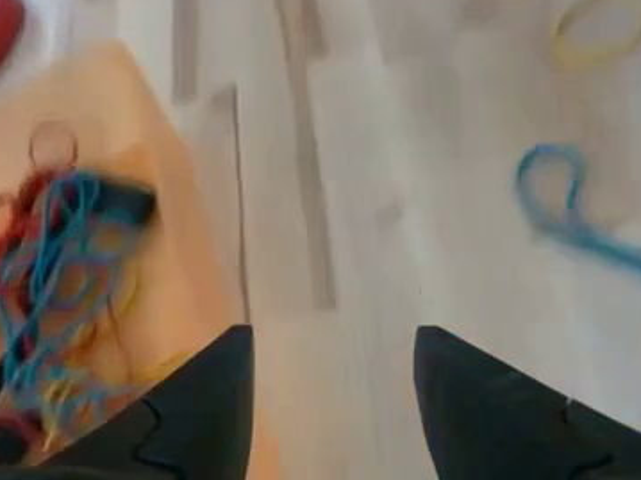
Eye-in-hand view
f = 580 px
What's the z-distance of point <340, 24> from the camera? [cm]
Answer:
34.6 centimetres
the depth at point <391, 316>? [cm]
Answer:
25.8 centimetres
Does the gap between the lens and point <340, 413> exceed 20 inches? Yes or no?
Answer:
no
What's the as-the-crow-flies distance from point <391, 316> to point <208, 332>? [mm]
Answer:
89 millimetres
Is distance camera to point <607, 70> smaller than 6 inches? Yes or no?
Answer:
no
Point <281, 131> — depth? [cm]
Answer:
32.3 centimetres
